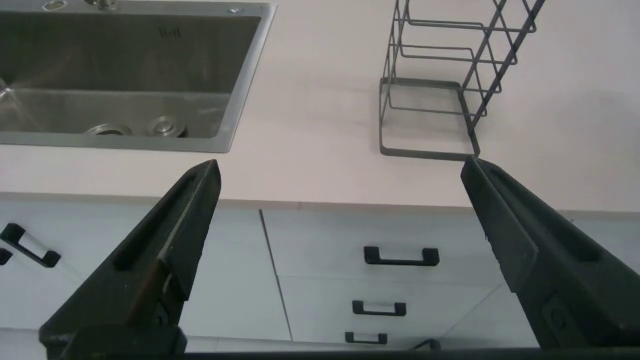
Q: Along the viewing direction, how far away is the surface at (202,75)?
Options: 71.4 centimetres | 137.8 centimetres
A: 71.4 centimetres
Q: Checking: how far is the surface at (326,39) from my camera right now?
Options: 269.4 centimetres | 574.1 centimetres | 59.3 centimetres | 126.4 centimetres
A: 59.3 centimetres
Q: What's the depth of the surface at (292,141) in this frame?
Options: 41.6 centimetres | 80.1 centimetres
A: 41.6 centimetres
